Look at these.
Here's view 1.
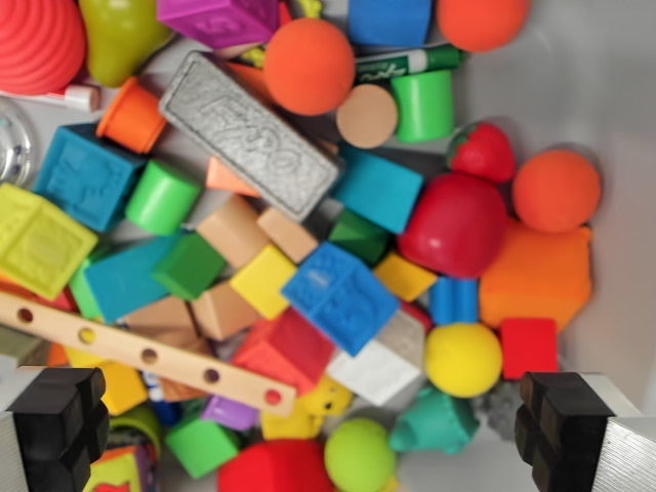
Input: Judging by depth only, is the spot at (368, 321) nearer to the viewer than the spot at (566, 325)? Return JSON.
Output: {"estimate": true}
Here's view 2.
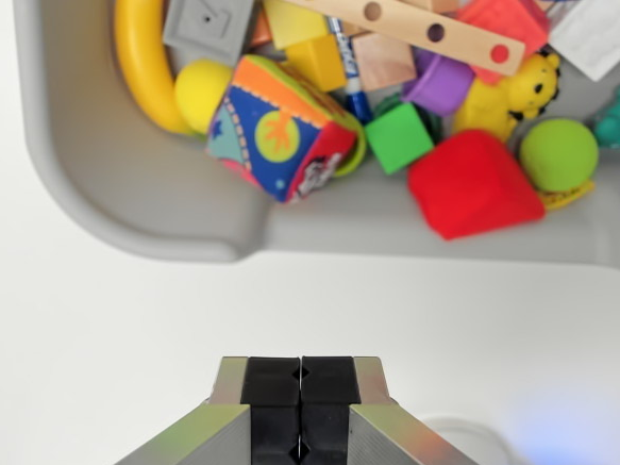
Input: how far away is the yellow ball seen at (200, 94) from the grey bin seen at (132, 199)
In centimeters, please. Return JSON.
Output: {"estimate_cm": 9.6}
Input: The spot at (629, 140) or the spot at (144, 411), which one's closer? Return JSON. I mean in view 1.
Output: {"estimate": "spot at (629, 140)"}
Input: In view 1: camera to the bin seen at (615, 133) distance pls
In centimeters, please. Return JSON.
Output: {"estimate_cm": 38.2}
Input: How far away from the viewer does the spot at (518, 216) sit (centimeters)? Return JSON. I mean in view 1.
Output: {"estimate_cm": 42.0}
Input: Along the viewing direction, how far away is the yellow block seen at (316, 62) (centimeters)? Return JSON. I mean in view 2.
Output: {"estimate_cm": 42.9}
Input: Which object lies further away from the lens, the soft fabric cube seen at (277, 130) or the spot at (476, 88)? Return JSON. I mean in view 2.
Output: {"estimate": "spot at (476, 88)"}
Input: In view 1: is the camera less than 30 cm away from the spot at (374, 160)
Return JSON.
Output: {"estimate": false}
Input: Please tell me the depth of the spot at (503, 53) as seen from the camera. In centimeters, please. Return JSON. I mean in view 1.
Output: {"estimate_cm": 39.4}
